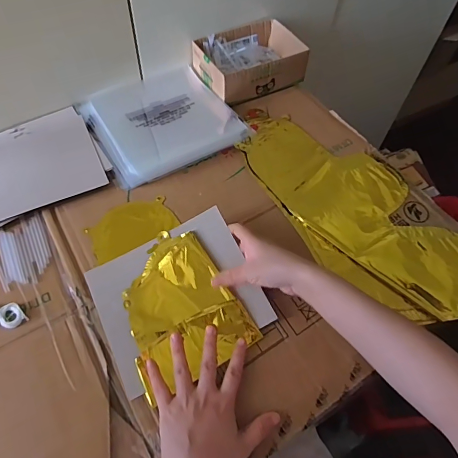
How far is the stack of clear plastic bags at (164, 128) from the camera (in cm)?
66.4
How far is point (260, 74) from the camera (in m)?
0.698
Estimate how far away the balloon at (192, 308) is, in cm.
47.6
